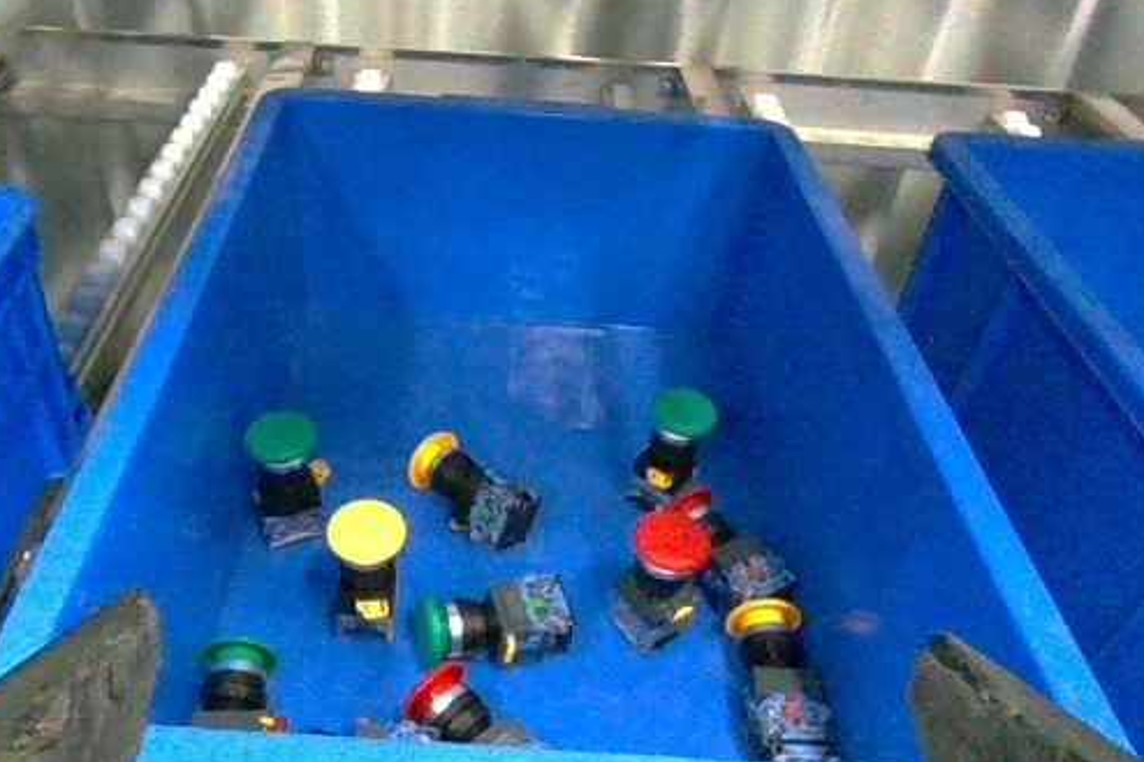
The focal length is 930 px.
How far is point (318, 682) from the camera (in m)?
0.469
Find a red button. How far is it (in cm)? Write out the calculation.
Pixel: (668, 540)
Opposite edges: (633, 541), (712, 541)
Apparent size = 712 - 633 = 79 px
Physical size: about 4.1 cm
Distance from the camera = focal length * physical size / apparent size = 930 * 4.1 / 79 = 48.3 cm
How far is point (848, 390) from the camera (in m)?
0.463
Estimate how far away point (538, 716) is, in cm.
45.8
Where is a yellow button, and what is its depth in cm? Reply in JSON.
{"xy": [367, 536], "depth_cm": 46.5}
